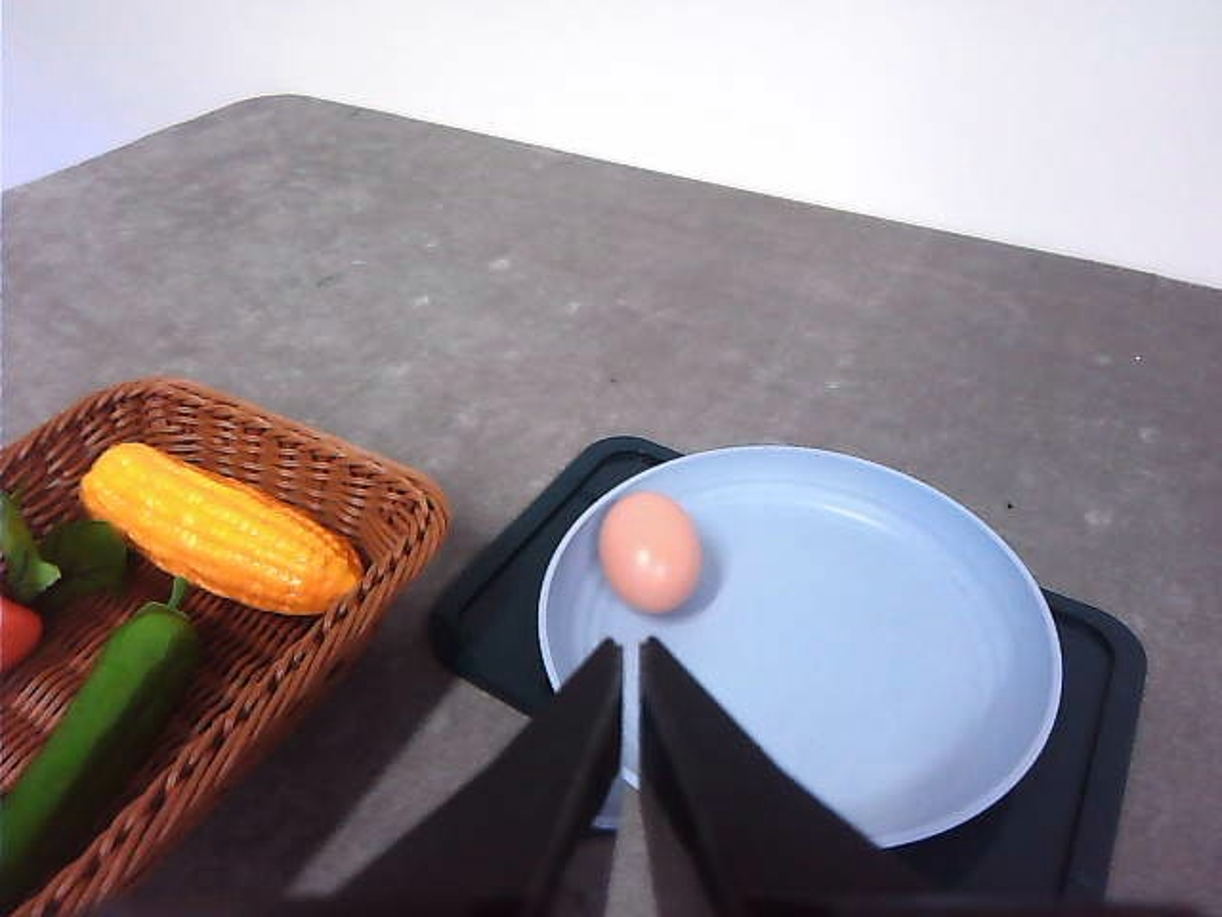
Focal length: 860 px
Operator: Ignore everything else; how wide is the egg @ (652, 554)? (in inches)
Robot: about 1.9 inches
Operator: distance from camera to the long glossy green chili pepper @ (107, 730)? (in inches)
Robot: about 11.4 inches
